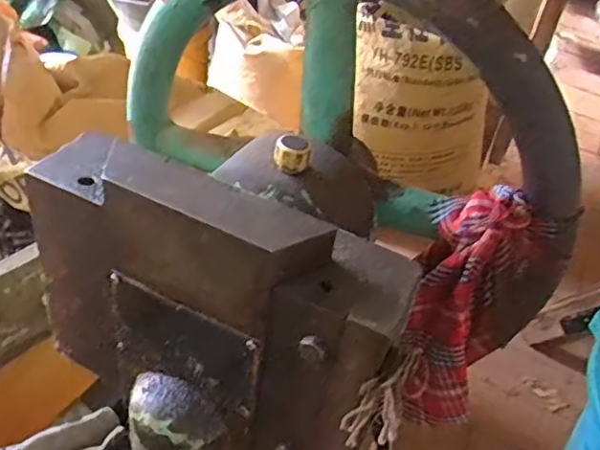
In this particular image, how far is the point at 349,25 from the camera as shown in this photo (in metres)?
0.38

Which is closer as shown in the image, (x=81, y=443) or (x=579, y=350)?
(x=81, y=443)

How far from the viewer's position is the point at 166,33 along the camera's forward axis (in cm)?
43.5

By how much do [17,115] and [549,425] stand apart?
1.06 m

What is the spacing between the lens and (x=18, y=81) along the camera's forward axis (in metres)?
0.79

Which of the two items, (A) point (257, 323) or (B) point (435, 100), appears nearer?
(A) point (257, 323)

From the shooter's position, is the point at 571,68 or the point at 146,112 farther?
the point at 571,68

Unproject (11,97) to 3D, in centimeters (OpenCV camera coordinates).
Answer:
(-37.4, -16.5, 78.5)

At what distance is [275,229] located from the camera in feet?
0.89

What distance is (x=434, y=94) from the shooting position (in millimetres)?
1246

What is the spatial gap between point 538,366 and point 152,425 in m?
1.12

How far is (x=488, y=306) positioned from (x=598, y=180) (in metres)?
1.84

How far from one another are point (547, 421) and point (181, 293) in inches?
41.91

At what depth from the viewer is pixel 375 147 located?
1.41m

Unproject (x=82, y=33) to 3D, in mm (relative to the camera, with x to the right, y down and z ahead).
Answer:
(-755, -667, 2108)

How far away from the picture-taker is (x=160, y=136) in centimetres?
49.4

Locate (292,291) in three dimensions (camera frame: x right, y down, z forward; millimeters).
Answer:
(-3, 29, 267)

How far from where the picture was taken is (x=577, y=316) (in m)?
1.13

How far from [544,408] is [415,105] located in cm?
66.9

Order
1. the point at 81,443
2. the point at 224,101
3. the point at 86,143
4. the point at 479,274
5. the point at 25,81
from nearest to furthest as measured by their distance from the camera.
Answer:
1. the point at 86,143
2. the point at 479,274
3. the point at 81,443
4. the point at 25,81
5. the point at 224,101

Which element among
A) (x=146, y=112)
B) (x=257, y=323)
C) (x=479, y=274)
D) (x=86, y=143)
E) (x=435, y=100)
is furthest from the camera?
(x=435, y=100)

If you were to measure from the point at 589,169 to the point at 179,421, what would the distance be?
195.2 cm

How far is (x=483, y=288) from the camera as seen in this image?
0.41 m
